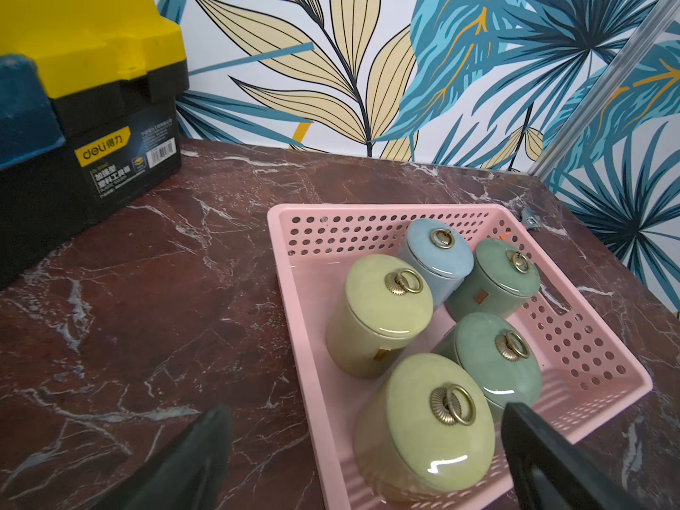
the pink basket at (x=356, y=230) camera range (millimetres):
337
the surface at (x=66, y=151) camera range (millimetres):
256
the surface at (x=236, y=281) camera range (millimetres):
317
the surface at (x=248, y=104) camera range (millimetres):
467
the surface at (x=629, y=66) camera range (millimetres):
578
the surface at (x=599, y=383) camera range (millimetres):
296
